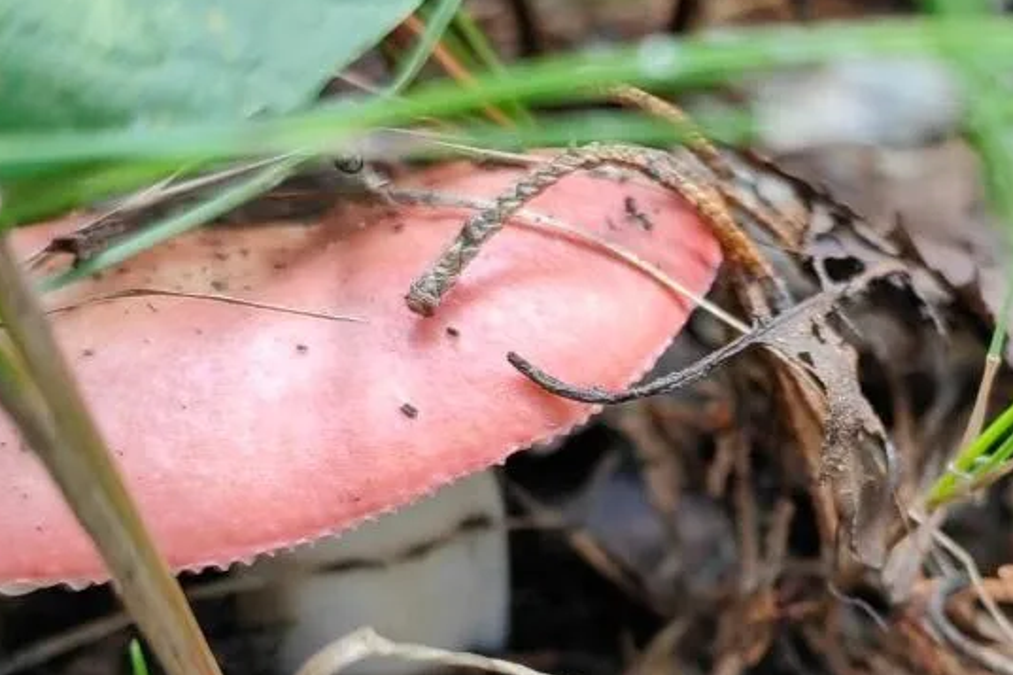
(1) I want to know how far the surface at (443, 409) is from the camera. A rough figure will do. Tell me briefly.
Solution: About 14 centimetres from the camera.
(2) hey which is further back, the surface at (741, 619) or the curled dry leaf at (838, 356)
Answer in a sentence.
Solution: My answer is the surface at (741, 619).
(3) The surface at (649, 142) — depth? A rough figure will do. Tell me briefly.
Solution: Roughly 16 centimetres from the viewpoint.
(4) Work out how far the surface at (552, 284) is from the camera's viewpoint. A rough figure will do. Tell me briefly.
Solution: Roughly 14 centimetres.
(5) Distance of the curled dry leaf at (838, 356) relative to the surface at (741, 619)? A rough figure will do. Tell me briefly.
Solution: roughly 3 centimetres
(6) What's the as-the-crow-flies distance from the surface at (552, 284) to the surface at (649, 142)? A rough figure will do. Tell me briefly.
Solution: Close to 2 centimetres.
